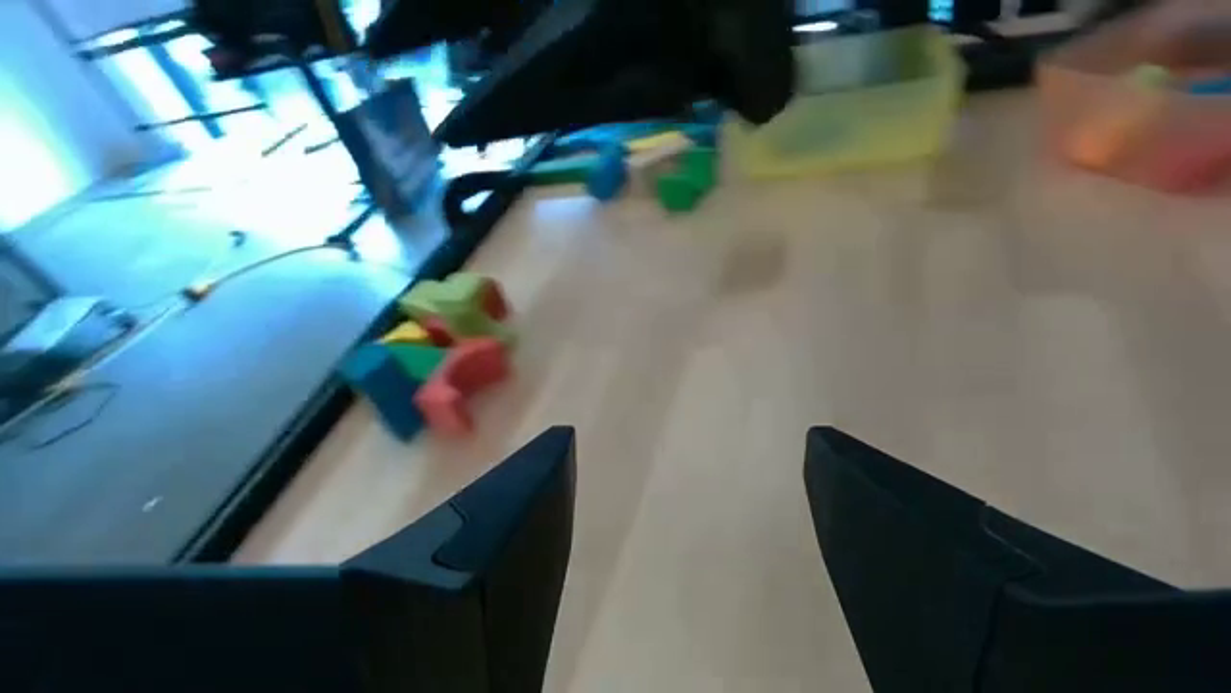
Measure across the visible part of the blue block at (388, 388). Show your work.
Actual size ≈ 6.4 cm
Edge pixels: (355, 351), (422, 426)
Size in pixels = sqrt((422 - 355)^2 + (426 - 351)^2) = 101 px
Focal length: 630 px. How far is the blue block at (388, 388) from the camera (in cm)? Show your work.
Distance from the camera = focal length * actual size / size in pixels = 630 * 6.4 / 101 = 39.9 cm
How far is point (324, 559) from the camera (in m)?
0.354
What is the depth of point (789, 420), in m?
0.344
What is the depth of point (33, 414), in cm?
232.3
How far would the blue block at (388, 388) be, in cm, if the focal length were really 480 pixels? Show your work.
Distance from the camera = focal length * actual size / size in pixels = 480 * 6.4 / 101 = 30.4 cm
